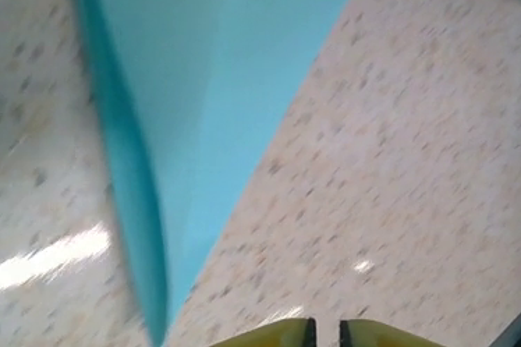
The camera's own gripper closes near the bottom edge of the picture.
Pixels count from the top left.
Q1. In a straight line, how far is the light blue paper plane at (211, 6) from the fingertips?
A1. 0.09 m.

